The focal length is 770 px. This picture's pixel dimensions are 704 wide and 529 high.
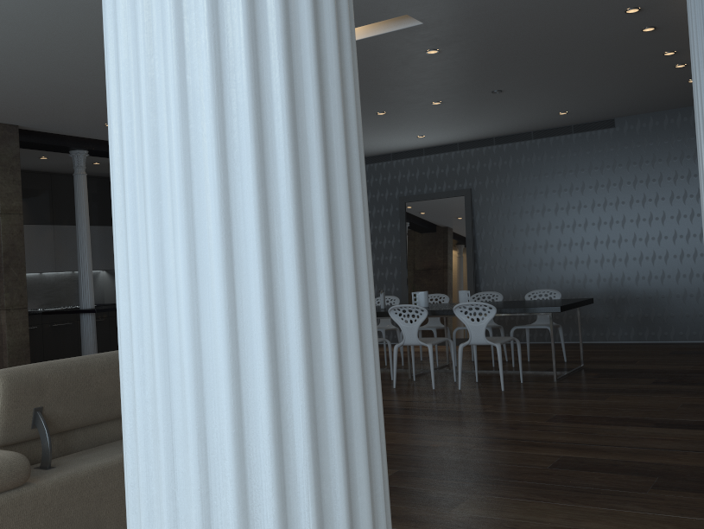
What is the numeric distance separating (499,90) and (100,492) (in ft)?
21.3

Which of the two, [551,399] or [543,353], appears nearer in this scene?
[551,399]

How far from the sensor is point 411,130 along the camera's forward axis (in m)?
10.2

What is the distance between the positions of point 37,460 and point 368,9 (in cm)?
373

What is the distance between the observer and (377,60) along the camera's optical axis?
6.61 meters

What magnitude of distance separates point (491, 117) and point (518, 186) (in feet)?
5.53

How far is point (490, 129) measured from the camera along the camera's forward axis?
10421 mm

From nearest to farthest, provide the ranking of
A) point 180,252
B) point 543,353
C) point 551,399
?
point 180,252
point 551,399
point 543,353

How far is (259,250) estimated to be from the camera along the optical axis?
443 mm

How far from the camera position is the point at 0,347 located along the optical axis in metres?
8.07

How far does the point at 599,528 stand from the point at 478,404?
309 centimetres

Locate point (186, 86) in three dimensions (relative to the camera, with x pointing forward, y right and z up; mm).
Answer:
(447, -97, 104)

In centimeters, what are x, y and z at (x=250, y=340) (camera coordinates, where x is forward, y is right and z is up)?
(44, -6, -4)

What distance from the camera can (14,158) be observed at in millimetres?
8194

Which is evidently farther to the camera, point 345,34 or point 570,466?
point 570,466

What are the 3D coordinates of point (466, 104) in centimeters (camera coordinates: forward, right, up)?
(867, 130, 182)

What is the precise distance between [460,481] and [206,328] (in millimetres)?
4030

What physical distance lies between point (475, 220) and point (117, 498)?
9.11 metres

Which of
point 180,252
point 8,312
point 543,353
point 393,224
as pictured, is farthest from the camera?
point 393,224

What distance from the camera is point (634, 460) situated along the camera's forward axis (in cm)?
445

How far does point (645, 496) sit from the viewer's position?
3782mm

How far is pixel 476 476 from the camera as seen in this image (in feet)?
14.2

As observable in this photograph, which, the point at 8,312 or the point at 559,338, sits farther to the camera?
the point at 559,338
